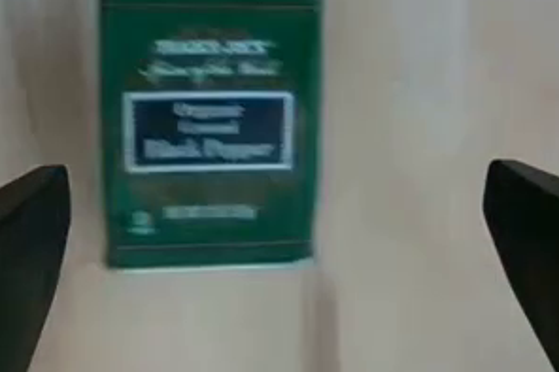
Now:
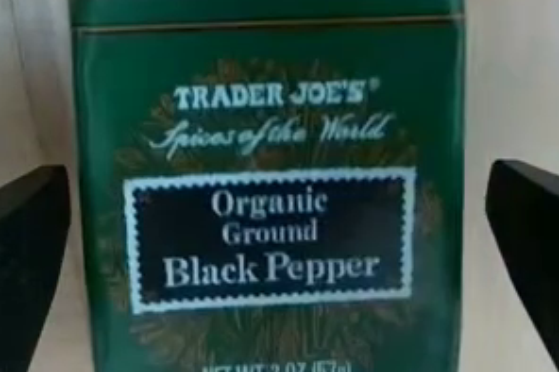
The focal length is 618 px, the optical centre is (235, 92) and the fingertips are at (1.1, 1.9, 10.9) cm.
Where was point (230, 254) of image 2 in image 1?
[184, 139]
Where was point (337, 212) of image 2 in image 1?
[248, 117]
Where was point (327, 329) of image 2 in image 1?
[241, 186]
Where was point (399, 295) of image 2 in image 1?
[282, 167]
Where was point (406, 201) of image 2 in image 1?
[287, 111]
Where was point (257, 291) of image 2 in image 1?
[200, 162]
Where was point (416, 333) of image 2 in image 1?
[291, 190]
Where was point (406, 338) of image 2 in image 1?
[285, 193]
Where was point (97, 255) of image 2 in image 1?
[108, 136]
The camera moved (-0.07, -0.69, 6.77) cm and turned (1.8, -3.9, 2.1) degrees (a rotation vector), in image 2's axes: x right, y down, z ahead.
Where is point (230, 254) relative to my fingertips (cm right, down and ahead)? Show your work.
Match in image 1: (184, 139)
Lens distortion: small
With the camera's turn undone = (184, 139) rotated by (-1.8, 3.9, -2.1) degrees = (228, 159)
Disparity in y = 159 - 254 = -95 px
Pixels from centre = 159 - 92 = 67 px
Depth = (focal length * move down - pixels from centre * move ahead) / disparity = (618 * (-0.69) - 67 * 6.77) / (-95) = (-426.42 - 453.59) / (-95) = -880.01 / (-95) = 9.3 cm
Right of the camera = (x - centre x) * depth / focal length = (230 - 235) * 9.3 / 618 = -0.1 cm
Down from the camera = (y - centre y) * depth / focal length = (254 - 92) * 9.3 / 618 = 2.4 cm
From the fingertips = (right, down, depth) - fingertips = (-0.1, 2.4, 9.3) - (1.1, 1.9, 10.9) = (-1.2, 0.5, -1.6) cm
Between the fingers? yes
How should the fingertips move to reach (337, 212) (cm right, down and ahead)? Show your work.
Match in image 1: (248, 117)
Lens distortion: small
With the camera's turn undone = (248, 117) rotated by (-1.8, 3.9, -2.1) degrees = (292, 135)
Disparity in y = 135 - 212 = -77 px
Pixels from centre = 135 - 92 = 43 px
Depth = (focal length * move down - pixels from centre * move ahead) / disparity = (618 * (-0.69) - 43 * 6.77) / (-77) = (-426.42 - 291.11) / (-77) = -717.53 / (-77) = 9.3 cm
Right of the camera = (x - centre x) * depth / focal length = (337 - 235) * 9.3 / 618 = 1.5 cm
Down from the camera = (y - centre y) * depth / focal length = (212 - 92) * 9.3 / 618 = 1.8 cm
From the fingertips = (right, down, depth) - fingertips = (1.5, 1.8, 9.3) - (1.1, 1.9, 10.9) = (0.4, -0.1, -1.6) cm
Between the fingers? yes
